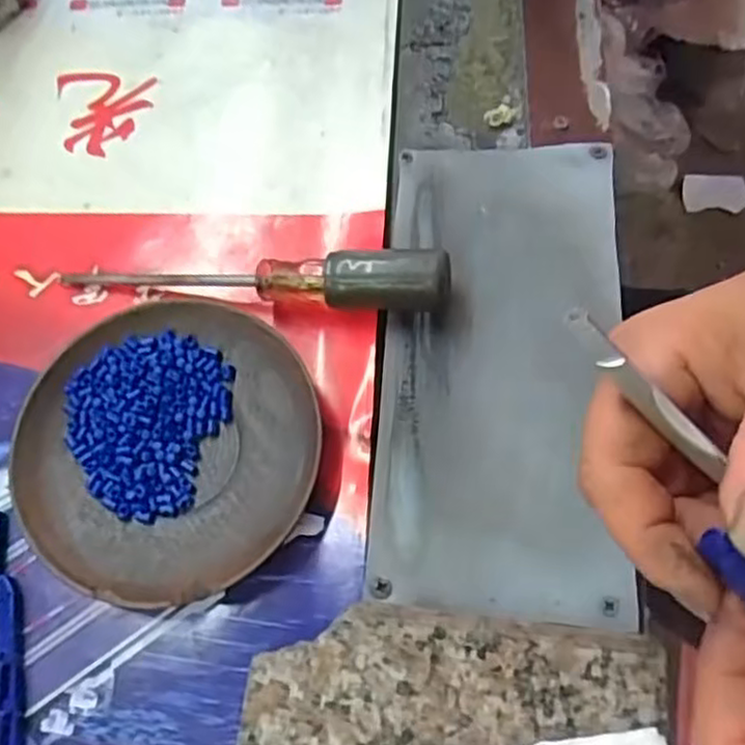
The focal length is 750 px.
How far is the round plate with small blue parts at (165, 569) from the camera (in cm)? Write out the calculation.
Edges: (9, 458), (320, 456)
True size parallel to the image plane ≈ 11.7 cm
Apparent size = sqrt((320 - 9)^2 + (458 - 456)^2) = 311 px
Depth = focal length * true size / apparent size = 750 * 11.7 / 311 = 28.2 cm
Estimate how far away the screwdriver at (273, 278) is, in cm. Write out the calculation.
Edges: (61, 281), (450, 281)
True size parallel to the image plane ≈ 15.7 cm
Apparent size = 450 - 61 = 389 px
Depth = focal length * true size / apparent size = 750 * 15.7 / 389 = 30.3 cm
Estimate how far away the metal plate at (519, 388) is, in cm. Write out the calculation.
Edges: (481, 151), (503, 618)
True size parallel to the image plane ≈ 18.3 cm
Apparent size = sqrt((503 - 481)^2 + (618 - 151)^2) = 468 px
Depth = focal length * true size / apparent size = 750 * 18.3 / 468 = 29.3 cm
